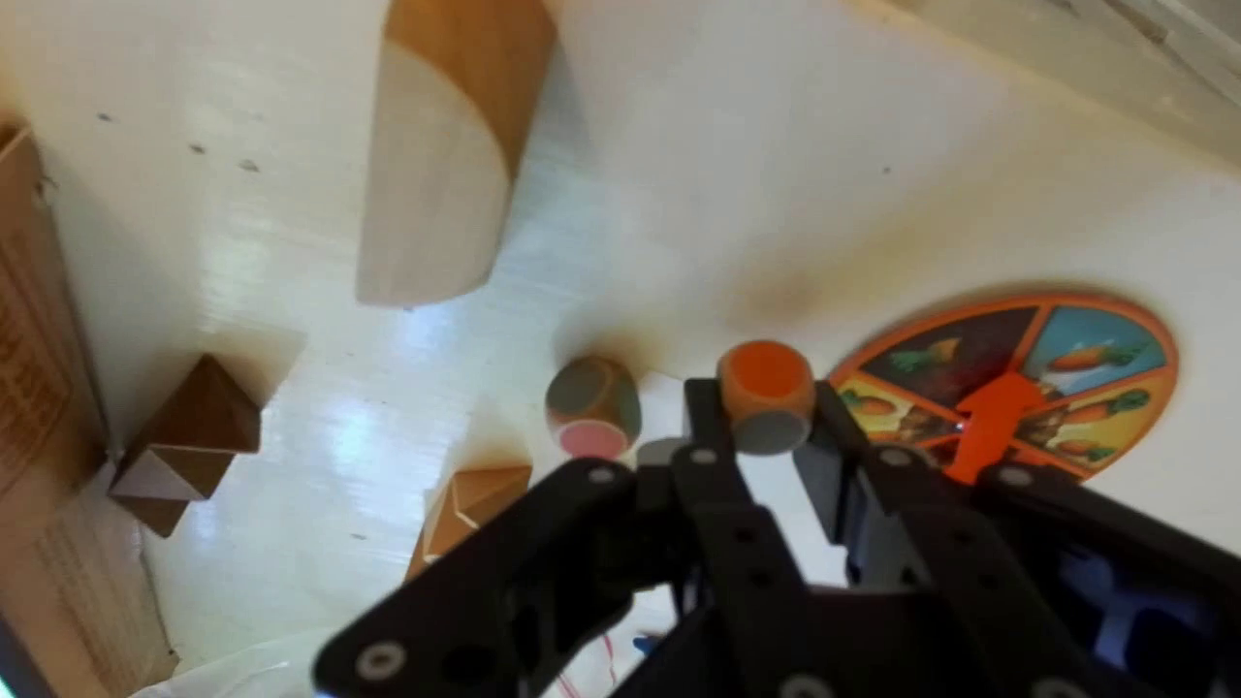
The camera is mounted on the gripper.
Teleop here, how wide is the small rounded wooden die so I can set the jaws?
1.9 centimetres
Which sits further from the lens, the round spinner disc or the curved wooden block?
the round spinner disc
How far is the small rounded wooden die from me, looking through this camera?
15.0 centimetres
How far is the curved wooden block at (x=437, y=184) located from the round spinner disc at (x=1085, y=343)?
14.8 centimetres
